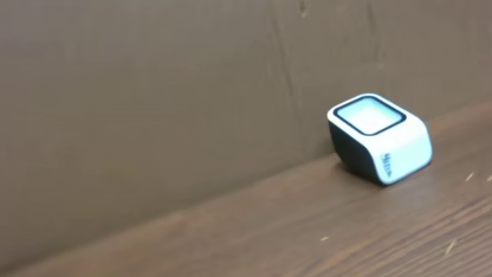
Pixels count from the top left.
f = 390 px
Input: Can I get the width of the white cube-shaped scanner? Tell me briefly.
Output: Approximately 4.5 inches.
